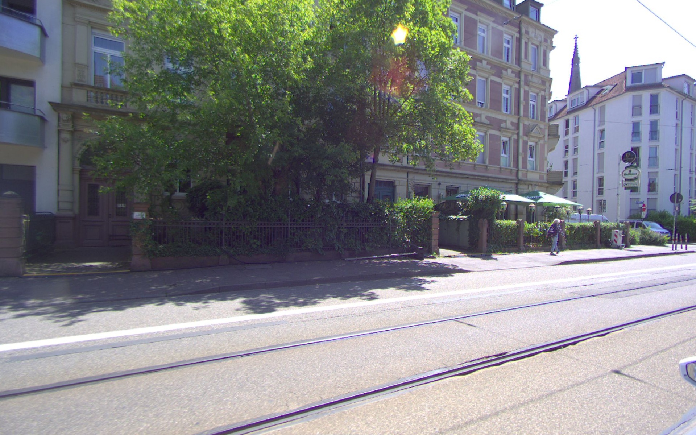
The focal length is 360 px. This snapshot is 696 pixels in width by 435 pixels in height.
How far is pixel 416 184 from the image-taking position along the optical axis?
2180 centimetres

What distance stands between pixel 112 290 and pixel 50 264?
4.34 m

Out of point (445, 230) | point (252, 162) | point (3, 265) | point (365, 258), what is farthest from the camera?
point (445, 230)

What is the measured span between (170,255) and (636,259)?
18085 millimetres

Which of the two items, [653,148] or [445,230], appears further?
[653,148]

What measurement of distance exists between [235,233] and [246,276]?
2.10 m

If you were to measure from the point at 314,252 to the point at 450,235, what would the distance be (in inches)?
314

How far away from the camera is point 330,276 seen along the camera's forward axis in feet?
29.5

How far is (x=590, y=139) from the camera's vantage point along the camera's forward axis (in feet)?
141

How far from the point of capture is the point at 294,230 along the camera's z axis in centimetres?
1141

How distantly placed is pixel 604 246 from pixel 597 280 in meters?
13.2

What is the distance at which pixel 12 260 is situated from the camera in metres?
7.82

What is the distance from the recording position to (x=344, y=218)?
485 inches

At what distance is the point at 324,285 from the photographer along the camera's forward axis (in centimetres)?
842

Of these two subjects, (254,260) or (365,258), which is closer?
(254,260)

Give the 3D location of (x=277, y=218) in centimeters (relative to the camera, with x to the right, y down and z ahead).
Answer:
(-228, -7, 1115)

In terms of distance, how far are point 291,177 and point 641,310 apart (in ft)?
30.8

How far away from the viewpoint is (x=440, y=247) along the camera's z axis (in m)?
16.4

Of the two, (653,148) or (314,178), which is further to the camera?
(653,148)

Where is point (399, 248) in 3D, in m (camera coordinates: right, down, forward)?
(1.82, 1.02, 13.40)

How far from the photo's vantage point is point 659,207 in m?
38.4

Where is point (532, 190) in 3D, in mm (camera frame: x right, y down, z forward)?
(11685, -1799, 22905)

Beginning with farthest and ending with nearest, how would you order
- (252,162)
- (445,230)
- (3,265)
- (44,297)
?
(445,230)
(252,162)
(3,265)
(44,297)
